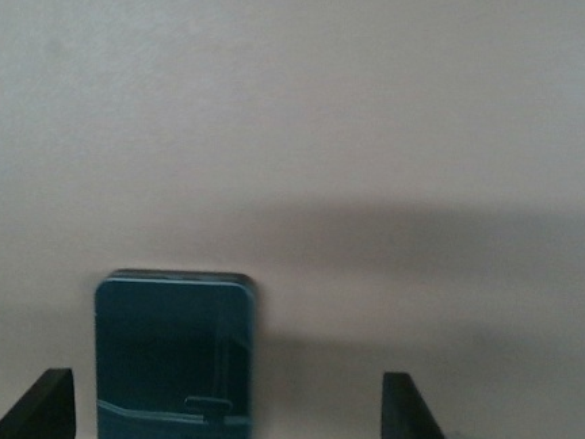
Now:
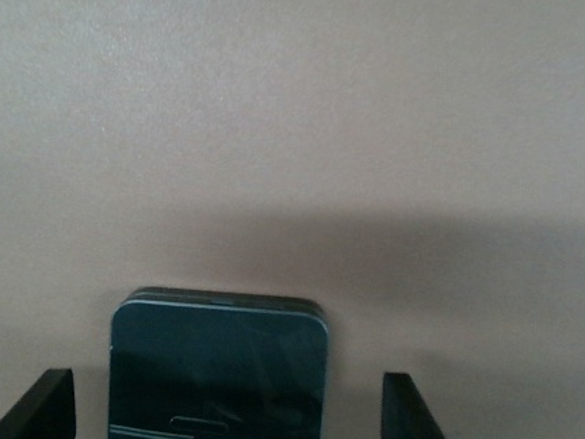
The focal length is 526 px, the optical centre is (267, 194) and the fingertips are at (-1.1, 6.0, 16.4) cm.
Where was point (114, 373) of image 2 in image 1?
[99, 333]
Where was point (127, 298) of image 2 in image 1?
[108, 277]
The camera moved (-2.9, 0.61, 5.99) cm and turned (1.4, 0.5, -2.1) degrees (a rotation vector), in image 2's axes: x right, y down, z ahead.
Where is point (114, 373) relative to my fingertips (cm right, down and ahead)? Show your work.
In image 1: (99, 333)
Lens distortion: small
Corrected for the turn = (99, 333) rotated by (-1.4, -0.5, 2.1) degrees = (88, 341)
Shift in y = 341 - 373 = -32 px
Pixels from centre = 341 - 194 = 147 px
Depth = (focal length * move down - pixels from centre * move ahead) / shift = (526 * 0.61 - 147 * 5.99) / (-32) = (320.86 - 880.53) / (-32) = -559.67 / (-32) = 17.5 cm
Right of the camera = (x - centre x) * depth / focal length = (114 - 267) * 17.5 / 526 = -5.1 cm
Down from the camera = (y - centre y) * depth / focal length = (373 - 194) * 17.5 / 526 = 6.0 cm
From the fingertips = (right, down, depth) - fingertips = (-5.1, 6.0, 17.5) - (-1.1, 6.0, 16.4) = (-4.0, 0.0, 1.1) cm
Between the fingers? maybe
